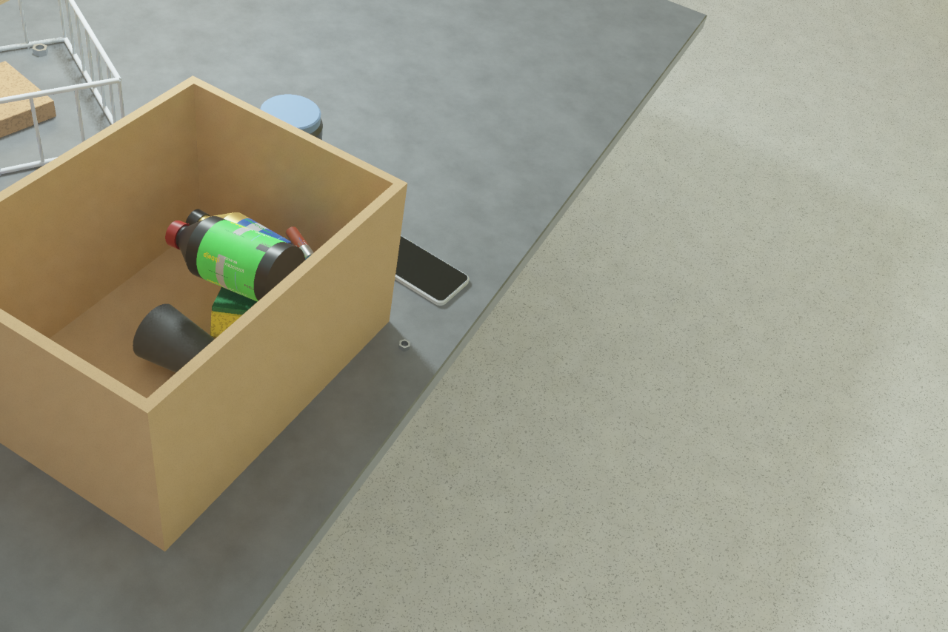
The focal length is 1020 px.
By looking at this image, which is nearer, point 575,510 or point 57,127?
point 57,127

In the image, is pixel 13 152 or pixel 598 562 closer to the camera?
pixel 13 152

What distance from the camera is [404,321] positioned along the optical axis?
126.8 cm

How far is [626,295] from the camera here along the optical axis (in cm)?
230.8

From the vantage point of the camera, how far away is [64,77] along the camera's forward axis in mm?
1510

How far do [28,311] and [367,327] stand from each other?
1.226ft

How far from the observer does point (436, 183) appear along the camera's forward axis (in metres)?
1.468

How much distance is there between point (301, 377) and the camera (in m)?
1.100

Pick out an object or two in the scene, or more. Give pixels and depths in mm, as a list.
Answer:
- cup (169, 338): 1111 mm
- nut (40, 49): 1531 mm

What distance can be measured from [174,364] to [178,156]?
0.873 ft

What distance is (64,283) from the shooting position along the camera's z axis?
1.139 metres

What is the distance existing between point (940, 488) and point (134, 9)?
1765mm

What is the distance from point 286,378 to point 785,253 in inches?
68.54

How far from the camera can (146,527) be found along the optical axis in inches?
39.01

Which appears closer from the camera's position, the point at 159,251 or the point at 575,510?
the point at 159,251

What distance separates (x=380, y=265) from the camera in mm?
1151

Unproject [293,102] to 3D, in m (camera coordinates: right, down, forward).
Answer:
(-0.241, -0.286, 1.359)

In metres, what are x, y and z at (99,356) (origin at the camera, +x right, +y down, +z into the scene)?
(-0.426, 0.046, 1.155)
